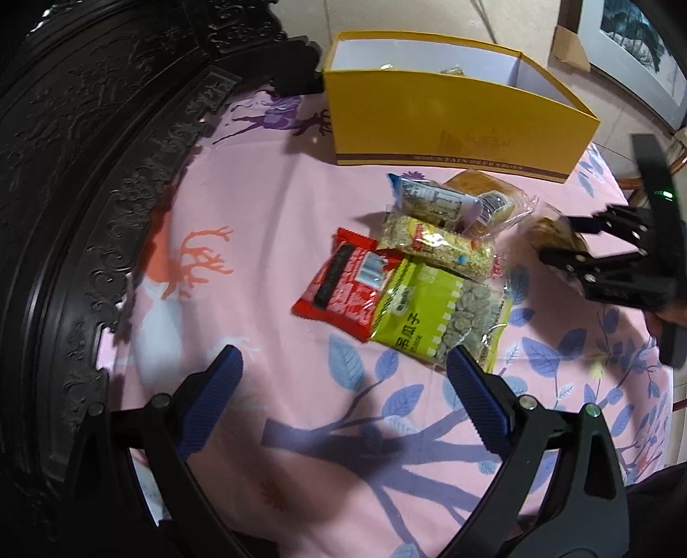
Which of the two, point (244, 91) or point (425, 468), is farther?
point (244, 91)

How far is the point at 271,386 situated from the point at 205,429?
0.123 metres

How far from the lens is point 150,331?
213 mm

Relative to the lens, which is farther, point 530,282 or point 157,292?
point 157,292

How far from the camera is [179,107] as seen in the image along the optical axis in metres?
0.264

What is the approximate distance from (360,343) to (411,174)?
7.69 inches

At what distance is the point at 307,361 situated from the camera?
0.656ft

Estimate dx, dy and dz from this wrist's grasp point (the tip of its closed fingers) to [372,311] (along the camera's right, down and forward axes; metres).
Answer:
(0.022, -0.006, 0.066)

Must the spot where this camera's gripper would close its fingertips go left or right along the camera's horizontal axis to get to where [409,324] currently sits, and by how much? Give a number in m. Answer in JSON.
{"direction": "right", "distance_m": 0.050}

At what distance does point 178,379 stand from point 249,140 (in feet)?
1.098

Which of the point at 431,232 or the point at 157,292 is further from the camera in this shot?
the point at 157,292

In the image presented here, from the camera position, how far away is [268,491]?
0.148m

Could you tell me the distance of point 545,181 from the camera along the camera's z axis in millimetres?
264

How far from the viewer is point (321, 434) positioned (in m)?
0.173

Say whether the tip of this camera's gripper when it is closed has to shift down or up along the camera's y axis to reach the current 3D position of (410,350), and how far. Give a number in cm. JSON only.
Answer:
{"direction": "down", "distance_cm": 2.2}

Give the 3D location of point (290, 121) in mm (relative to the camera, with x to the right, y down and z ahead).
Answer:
(-81, -236, 357)

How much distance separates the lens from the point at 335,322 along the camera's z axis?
204 millimetres

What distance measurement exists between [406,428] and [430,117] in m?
0.280

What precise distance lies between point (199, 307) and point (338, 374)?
134 mm

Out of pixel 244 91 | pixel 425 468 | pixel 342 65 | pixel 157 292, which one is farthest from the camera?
pixel 244 91

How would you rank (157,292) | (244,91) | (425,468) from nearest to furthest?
(425,468)
(157,292)
(244,91)

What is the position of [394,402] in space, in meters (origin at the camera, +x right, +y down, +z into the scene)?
(0.039, 0.098, 0.179)

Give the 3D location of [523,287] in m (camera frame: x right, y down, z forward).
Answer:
(0.170, 0.013, 0.207)

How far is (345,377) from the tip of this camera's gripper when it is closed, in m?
0.076

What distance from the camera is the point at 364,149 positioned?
27.0cm

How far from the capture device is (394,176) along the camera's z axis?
190 millimetres

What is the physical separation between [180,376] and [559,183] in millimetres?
508
